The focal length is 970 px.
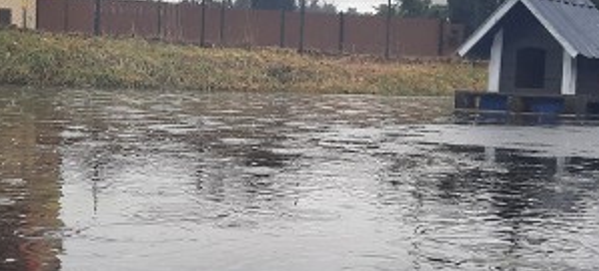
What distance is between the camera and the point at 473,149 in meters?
9.87

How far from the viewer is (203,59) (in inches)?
975

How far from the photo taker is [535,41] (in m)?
19.3

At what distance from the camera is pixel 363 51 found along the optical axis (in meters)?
33.7

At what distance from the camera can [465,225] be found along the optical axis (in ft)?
16.7

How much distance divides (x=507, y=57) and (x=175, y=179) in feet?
46.4

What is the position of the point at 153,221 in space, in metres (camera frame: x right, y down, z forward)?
(-0.74, 0.44, 4.89)

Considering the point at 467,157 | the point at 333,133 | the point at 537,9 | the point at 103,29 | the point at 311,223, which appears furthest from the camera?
the point at 103,29

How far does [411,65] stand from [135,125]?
60.9ft

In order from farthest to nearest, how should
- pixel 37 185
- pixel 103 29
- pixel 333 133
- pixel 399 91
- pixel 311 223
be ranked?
pixel 103 29 → pixel 399 91 → pixel 333 133 → pixel 37 185 → pixel 311 223

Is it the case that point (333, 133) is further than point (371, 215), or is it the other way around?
point (333, 133)

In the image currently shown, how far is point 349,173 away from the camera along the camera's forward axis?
7.32 m

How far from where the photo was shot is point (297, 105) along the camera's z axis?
18036mm

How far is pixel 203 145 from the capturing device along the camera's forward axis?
9.25 meters

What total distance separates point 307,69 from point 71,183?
20286mm

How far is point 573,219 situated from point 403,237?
1.24m

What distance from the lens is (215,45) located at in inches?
1078

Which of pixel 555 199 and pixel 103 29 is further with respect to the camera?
pixel 103 29

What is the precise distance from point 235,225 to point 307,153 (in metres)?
4.03

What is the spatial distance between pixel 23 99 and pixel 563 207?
1183cm

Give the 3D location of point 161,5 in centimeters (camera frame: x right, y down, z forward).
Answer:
(-448, -421, 3147)

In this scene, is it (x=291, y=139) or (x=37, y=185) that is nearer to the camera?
(x=37, y=185)

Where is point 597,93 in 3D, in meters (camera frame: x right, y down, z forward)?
(5.97, -0.84, 19.58)
